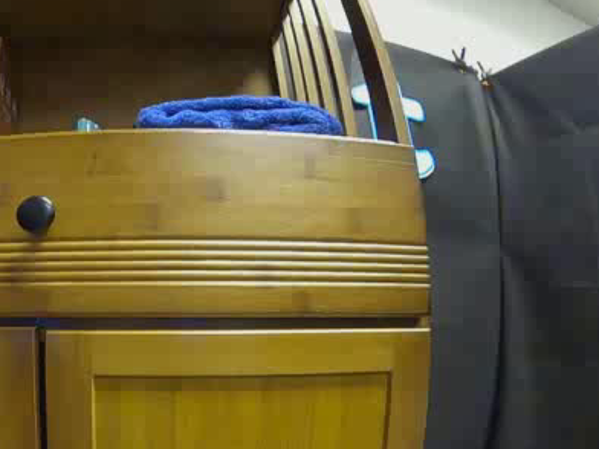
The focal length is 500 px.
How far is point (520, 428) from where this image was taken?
1.05 meters

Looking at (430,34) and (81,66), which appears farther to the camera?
(430,34)

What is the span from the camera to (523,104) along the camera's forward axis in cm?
139.7

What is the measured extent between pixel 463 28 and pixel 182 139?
166.6cm

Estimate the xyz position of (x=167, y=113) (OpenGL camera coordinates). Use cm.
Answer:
(-12.6, 13.1, -47.6)

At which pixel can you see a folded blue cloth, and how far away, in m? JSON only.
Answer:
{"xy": [240, 113], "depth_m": 0.496}

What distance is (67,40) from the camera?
804mm

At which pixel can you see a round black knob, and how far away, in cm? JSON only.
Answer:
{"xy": [35, 214], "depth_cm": 30.0}

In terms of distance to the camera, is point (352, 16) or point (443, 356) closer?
point (352, 16)

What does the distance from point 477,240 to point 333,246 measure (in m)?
0.94

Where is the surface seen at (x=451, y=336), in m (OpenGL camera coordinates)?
(0.367, -0.270, -1.082)

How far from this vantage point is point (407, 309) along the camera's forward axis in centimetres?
36.6

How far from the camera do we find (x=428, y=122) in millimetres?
1278

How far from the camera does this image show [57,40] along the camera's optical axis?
2.614 ft

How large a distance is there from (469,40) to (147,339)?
175.1 centimetres

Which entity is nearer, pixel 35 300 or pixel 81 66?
pixel 35 300

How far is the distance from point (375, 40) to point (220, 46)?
0.49 meters

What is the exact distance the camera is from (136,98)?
32.26 inches

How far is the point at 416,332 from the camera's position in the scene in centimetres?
35.9
